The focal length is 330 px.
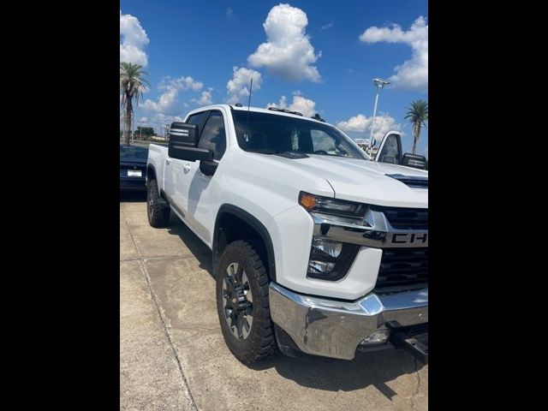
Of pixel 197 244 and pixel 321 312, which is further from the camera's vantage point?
pixel 197 244

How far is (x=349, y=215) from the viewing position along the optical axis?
1.85m

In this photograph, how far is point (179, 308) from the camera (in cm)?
323

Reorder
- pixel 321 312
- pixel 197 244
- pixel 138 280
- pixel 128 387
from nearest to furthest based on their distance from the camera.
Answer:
pixel 321 312 → pixel 128 387 → pixel 138 280 → pixel 197 244

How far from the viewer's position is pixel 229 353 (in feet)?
8.43

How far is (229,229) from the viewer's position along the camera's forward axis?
2.86 meters

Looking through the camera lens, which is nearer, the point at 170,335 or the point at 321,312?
the point at 321,312

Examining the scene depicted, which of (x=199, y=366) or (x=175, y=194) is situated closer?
(x=199, y=366)

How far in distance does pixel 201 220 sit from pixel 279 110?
1.66m

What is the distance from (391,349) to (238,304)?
108cm

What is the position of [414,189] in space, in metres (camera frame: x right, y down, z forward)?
(0.87, -0.10, 2.04)

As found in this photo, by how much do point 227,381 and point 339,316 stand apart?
3.38ft

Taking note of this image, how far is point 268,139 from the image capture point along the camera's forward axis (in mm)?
3346

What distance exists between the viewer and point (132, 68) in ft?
98.6

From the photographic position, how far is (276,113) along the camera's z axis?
375 centimetres

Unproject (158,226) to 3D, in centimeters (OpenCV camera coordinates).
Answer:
(-209, 38, 599)

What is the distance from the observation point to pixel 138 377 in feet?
7.41

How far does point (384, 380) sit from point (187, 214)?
263cm

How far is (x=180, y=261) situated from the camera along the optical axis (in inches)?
175

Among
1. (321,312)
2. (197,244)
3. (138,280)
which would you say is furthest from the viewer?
(197,244)

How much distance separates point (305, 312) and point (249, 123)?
2156 mm

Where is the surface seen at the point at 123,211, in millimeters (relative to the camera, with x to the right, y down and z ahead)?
(-3310, 141, 7258)

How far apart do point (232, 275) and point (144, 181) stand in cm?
645
